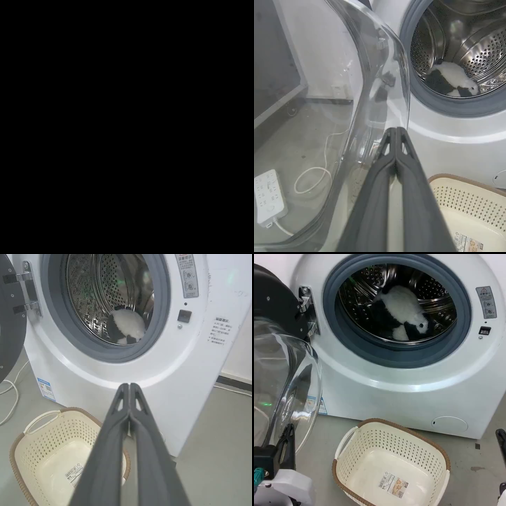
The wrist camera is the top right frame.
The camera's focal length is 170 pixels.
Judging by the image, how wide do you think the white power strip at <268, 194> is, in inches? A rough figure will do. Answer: 4 inches
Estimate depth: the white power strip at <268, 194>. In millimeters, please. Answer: It's about 650 millimeters away.
